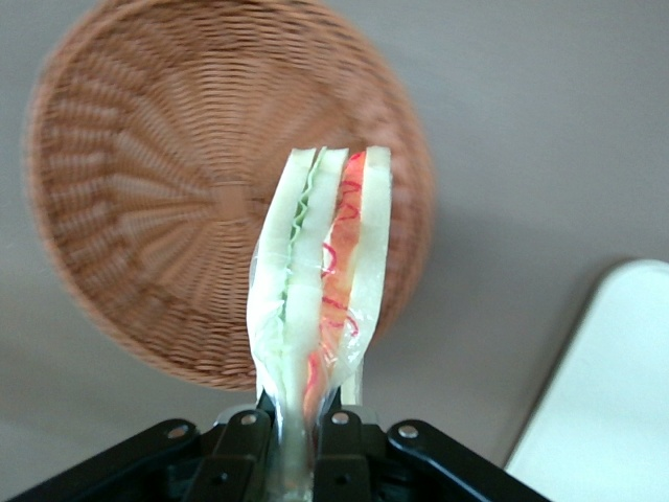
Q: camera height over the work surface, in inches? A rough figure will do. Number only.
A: 13
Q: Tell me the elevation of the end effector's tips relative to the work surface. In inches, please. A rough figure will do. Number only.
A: 7
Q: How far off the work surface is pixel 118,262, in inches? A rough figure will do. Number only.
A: 1
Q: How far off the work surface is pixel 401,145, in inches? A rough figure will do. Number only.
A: 2
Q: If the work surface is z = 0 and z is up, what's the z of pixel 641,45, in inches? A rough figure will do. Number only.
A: 0
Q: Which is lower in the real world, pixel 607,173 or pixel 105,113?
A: pixel 607,173
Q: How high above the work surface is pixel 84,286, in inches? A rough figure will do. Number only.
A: 2
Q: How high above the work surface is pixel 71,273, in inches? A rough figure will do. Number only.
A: 2
